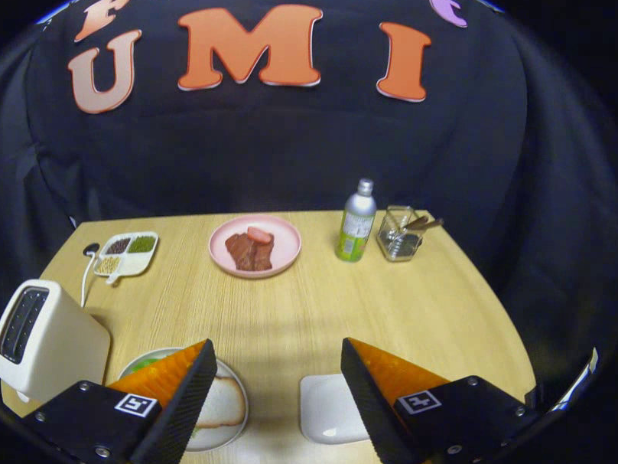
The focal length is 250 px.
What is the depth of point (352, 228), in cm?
46.8
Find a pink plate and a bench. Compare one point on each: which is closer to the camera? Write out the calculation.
Pink plate: at (284, 252), depth ≈ 54.1 cm
Bench: at (272, 317), depth ≈ 40.9 cm
Depths: 40.9 < 54.1
Closer to the camera: bench
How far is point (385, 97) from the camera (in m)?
0.512
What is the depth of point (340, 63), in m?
0.452
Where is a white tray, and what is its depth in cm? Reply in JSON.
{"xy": [330, 409], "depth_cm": 26.6}
